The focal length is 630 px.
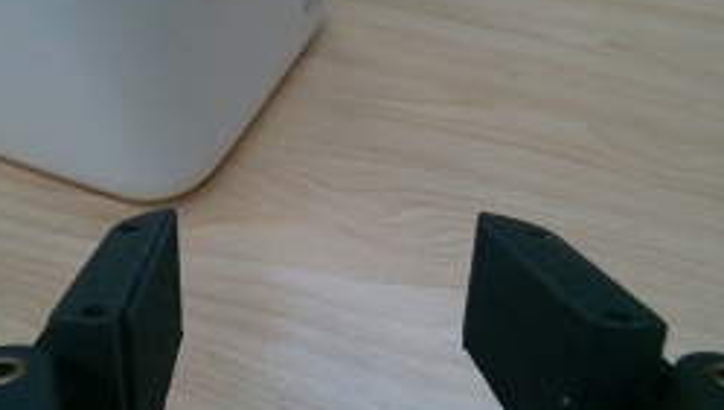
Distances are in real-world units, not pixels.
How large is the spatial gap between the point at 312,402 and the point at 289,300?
0.133 feet

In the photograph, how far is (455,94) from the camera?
306mm

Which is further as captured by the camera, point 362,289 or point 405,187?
point 405,187

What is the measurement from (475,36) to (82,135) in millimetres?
202

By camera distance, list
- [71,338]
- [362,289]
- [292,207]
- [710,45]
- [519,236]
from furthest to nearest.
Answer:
[710,45] > [292,207] > [362,289] > [519,236] > [71,338]

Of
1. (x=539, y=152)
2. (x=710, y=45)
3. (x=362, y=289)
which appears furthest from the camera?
(x=710, y=45)

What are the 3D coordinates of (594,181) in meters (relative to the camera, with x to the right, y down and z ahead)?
(0.094, -0.009, 0.274)

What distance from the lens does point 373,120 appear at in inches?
11.60

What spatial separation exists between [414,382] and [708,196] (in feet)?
0.474

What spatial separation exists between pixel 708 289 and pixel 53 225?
0.836 feet

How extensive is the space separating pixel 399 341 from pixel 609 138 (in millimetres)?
136

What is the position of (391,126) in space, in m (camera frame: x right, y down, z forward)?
(0.012, -0.035, 0.293)

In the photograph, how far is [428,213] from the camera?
0.262m

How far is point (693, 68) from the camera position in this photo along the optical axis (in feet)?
1.051

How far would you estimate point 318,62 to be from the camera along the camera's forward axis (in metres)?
0.321

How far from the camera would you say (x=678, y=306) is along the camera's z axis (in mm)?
239

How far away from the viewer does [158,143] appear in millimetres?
229

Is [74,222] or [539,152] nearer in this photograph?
[74,222]

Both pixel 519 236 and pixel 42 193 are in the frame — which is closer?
pixel 519 236

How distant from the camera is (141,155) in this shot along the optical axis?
0.231 metres

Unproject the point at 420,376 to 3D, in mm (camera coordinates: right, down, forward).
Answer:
(19, 59, 218)

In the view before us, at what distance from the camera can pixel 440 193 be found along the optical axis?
0.882 ft

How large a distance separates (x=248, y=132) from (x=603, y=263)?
0.515ft
